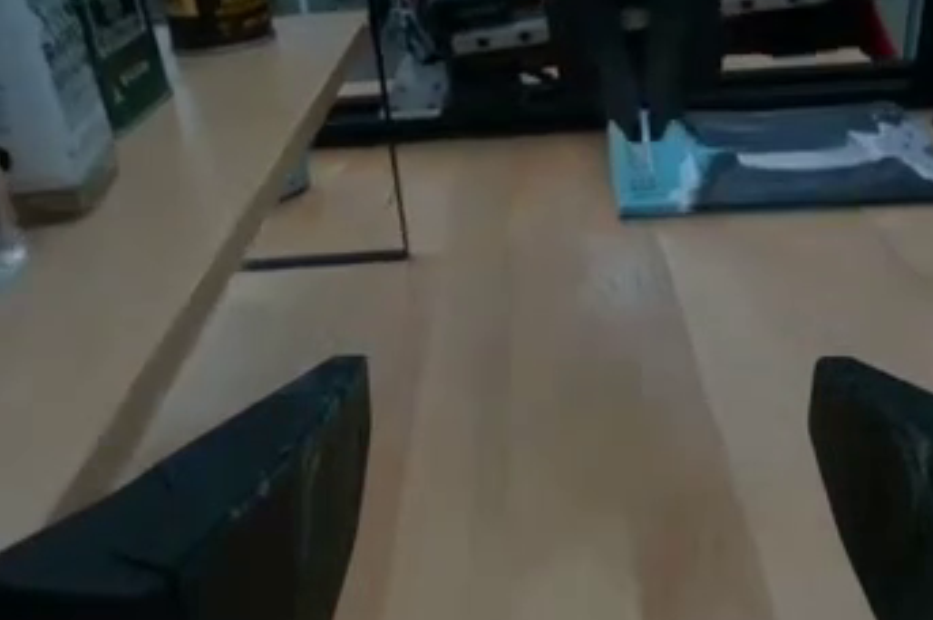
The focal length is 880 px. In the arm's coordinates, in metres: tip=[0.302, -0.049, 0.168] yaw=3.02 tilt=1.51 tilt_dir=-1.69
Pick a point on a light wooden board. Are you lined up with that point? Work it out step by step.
Light wooden board: pixel (605, 580)
Where the gripper would land if lowered vertically: below the picture
Gap right in the picture ≈ 0.012 m
Gap up in the picture ≈ 0.139 m
Picture right, in the arm's axes = (cos(yaw), sin(yaw)) = (cos(3.02), sin(3.02)) = (-0.993, 0.121)
Picture up, in the arm's axes = (-sin(yaw), cos(yaw)) = (-0.121, -0.993)
Move = gap right * picture right + gap up * picture up = 0.012 * (-0.993, 0.121) + 0.139 * (-0.121, -0.993) = (-0.029, -0.137) m
Target = tip + move = (0.302, -0.049) + (-0.029, -0.137) = (0.273, -0.186) m
Length of the move = sqrt((-0.029)^2 + (-0.137)^2) = 0.140 m
Lined up (within 0.02 m)? 0.140 >= 0.02, so no
